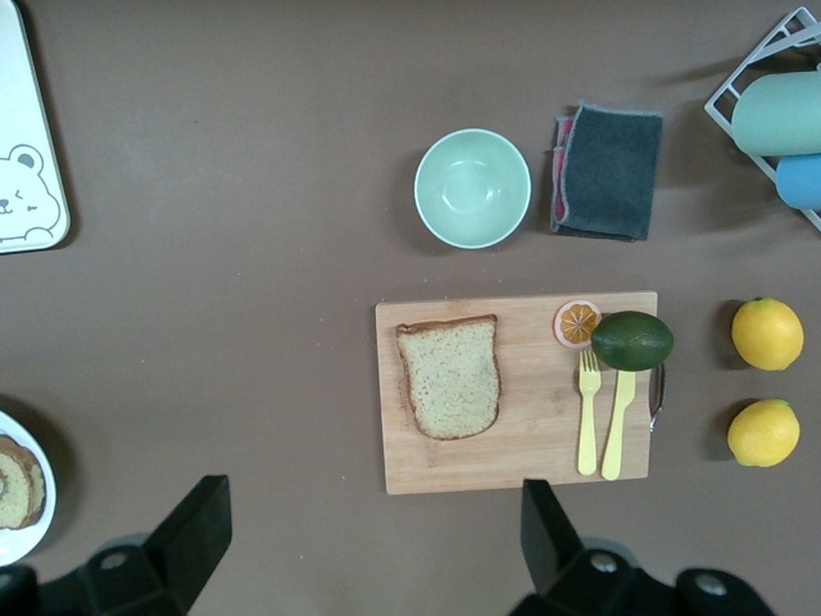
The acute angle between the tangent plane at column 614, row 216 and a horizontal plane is 11 degrees.
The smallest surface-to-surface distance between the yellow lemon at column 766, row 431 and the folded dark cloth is 0.242 metres.
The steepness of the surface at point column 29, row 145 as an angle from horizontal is 1 degree.
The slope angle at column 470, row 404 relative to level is 1 degree.
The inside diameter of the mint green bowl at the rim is 0.109 metres.
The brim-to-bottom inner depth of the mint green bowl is 0.043 metres.
